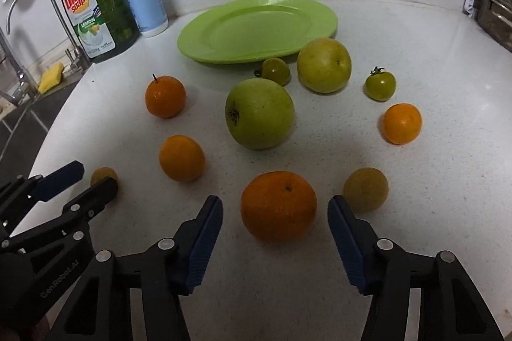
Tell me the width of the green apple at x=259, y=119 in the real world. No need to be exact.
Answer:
approximately 5cm
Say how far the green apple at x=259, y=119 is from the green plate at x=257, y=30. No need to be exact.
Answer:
approximately 20cm
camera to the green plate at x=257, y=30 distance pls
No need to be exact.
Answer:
approximately 29cm
